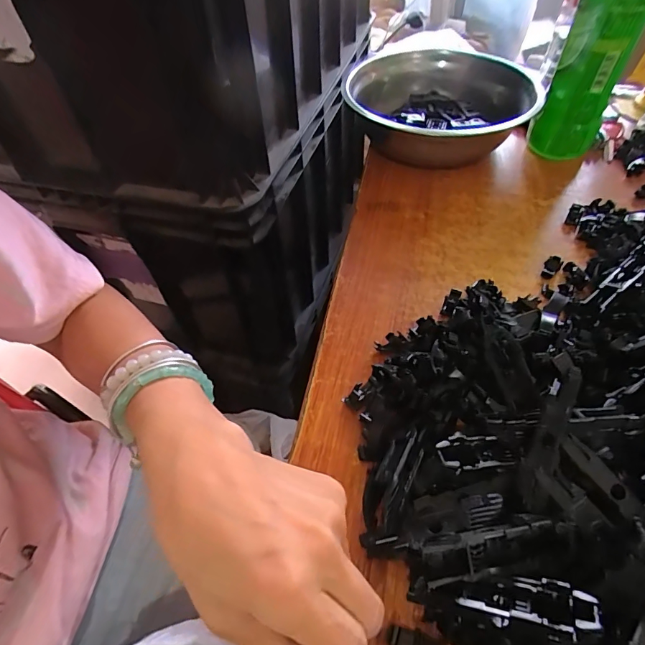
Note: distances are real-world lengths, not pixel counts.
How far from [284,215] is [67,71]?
27.1cm

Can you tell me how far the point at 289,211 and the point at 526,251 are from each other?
0.32 m

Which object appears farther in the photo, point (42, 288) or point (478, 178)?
point (478, 178)

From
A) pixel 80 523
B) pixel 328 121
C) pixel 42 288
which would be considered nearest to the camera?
pixel 42 288

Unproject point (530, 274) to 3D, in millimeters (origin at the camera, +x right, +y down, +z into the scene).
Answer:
(170, -40, 342)

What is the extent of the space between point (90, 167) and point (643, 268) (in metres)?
0.47

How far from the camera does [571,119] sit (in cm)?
40.6

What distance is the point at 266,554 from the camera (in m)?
0.16

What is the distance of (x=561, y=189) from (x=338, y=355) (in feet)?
0.97

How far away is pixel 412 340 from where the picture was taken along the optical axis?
297 mm

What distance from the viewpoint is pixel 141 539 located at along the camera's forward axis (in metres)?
0.33

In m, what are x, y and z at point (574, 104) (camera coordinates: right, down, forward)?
(0.238, -0.206, 0.394)

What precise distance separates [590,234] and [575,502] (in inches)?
9.97

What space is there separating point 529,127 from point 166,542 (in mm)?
497

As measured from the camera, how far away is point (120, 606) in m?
0.31

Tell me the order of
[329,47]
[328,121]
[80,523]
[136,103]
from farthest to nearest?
[328,121]
[329,47]
[136,103]
[80,523]

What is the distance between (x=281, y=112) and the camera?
468mm

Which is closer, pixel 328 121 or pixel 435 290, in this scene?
pixel 435 290

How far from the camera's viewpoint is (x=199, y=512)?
0.17 m

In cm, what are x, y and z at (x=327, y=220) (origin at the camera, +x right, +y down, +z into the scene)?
(0.9, -17.8, 72.9)

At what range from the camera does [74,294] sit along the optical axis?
274 mm

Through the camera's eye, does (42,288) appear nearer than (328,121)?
Yes

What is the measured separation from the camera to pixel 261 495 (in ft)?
0.58
